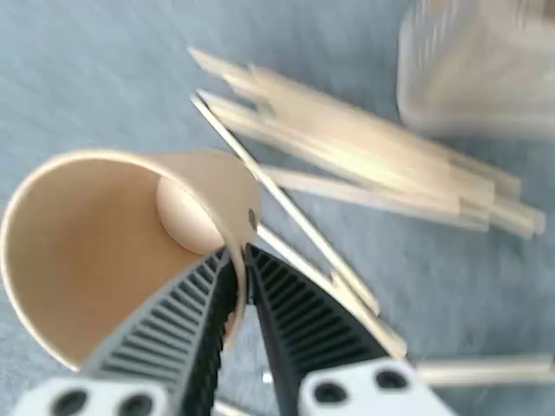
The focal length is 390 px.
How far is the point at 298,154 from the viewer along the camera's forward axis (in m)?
0.288

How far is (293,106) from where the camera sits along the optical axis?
0.287 m

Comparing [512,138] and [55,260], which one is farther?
[512,138]

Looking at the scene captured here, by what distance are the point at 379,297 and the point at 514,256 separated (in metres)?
0.094

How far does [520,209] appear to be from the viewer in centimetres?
26.3

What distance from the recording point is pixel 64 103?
0.319 m

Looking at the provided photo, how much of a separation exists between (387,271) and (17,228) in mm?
225

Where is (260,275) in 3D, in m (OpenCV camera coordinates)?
(-0.005, 0.019, 0.115)

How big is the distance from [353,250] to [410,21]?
0.540ft

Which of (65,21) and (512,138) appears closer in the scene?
(512,138)

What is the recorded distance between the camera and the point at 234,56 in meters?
0.293

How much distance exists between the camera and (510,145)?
0.264 meters

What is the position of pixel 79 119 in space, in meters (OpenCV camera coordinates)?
(-0.159, -0.073, 0.317)

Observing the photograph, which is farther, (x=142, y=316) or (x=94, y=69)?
(x=94, y=69)

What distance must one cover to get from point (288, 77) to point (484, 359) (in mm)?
241

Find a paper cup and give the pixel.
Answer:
(87,251)

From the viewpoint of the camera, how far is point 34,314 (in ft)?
0.453

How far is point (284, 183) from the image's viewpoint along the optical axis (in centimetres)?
29.1
